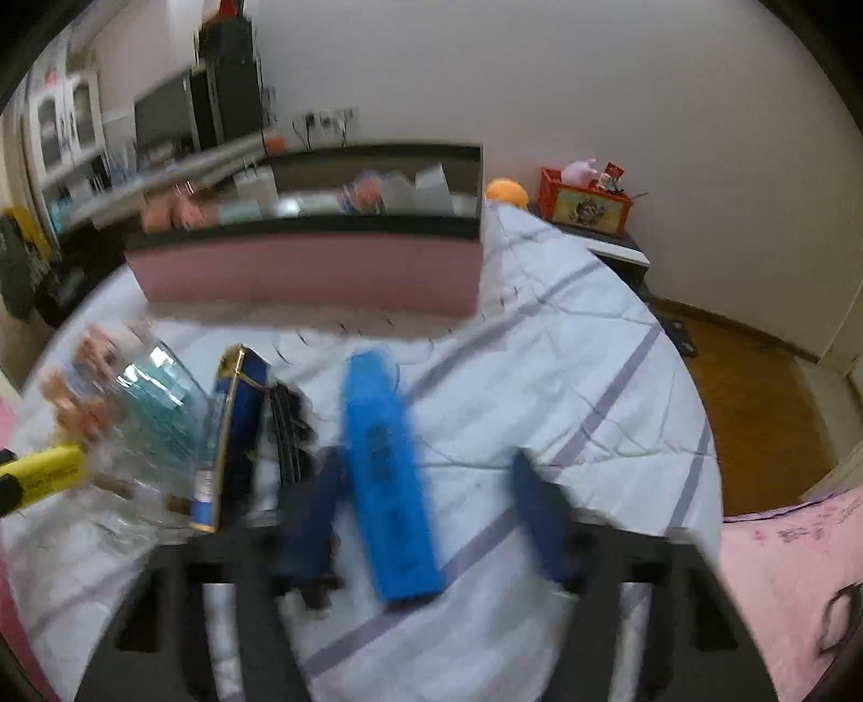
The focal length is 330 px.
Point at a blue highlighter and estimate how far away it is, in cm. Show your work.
Position in the image: (378, 452)
Endpoints: (351, 486), (416, 471)
Span in the image = sqrt((416 - 351)^2 + (486 - 471)^2) = 67 px
Actual span ≈ 2.2 cm
Distance = focal length * actual span / span in the image = 330 * 2.2 / 67 = 10.8 cm
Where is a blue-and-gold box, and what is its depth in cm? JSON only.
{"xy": [226, 471], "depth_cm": 10.1}
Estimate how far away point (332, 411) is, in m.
0.14
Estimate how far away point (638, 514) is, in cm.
10.1
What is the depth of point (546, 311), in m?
0.18
